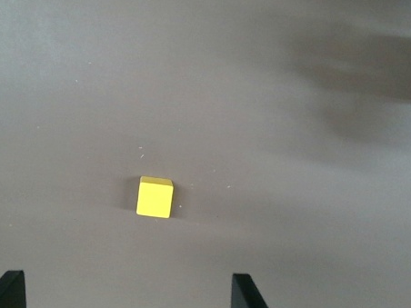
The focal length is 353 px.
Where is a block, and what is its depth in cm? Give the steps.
Position in the image: (154, 196)
Opposite edges: (138, 195), (173, 199)
Size in the image = sqrt((173 - 138)^2 + (199 - 195)^2) = 35 px
Real size: about 5.3 cm
Distance from the camera = focal length * real size / size in the image = 353 * 5.3 / 35 = 53.5 cm
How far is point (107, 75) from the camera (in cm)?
54.9
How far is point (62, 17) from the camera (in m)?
0.54
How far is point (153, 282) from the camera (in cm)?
59.6
